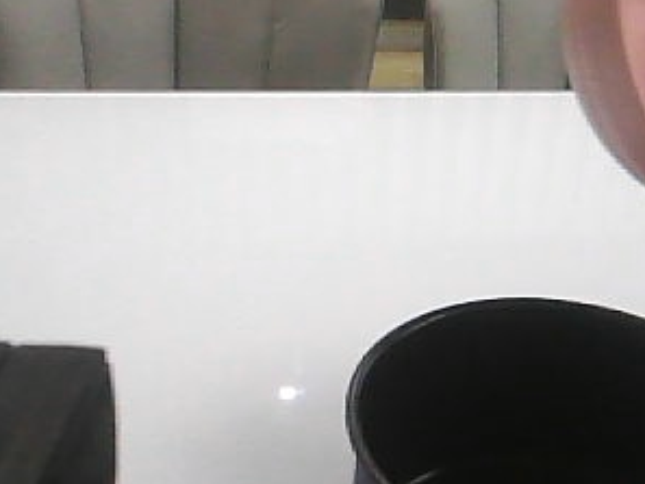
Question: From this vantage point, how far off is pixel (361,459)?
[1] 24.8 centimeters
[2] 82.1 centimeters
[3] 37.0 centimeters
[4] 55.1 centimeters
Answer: 3

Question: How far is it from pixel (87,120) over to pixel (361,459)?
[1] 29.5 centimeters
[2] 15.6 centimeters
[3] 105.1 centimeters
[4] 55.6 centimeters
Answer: 4

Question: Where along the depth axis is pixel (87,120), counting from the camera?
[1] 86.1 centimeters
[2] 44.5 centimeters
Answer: 1

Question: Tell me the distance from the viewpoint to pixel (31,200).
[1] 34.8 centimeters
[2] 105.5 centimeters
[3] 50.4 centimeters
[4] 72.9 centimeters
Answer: 4

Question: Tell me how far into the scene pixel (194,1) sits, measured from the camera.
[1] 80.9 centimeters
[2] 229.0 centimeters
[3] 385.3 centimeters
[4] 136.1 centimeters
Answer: 4

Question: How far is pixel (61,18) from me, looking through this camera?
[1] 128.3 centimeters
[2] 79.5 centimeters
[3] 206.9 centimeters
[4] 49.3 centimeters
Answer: 1

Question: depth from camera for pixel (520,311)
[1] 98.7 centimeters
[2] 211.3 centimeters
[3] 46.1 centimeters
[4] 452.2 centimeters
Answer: 3

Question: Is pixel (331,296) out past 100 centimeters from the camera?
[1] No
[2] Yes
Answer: 1

